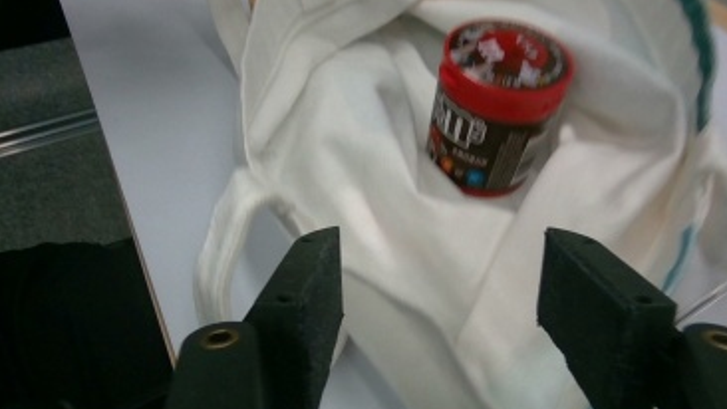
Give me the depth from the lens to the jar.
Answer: I'd estimate 19.8 cm.
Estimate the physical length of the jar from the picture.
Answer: It's 9.1 cm long.
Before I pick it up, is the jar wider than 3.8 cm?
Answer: yes
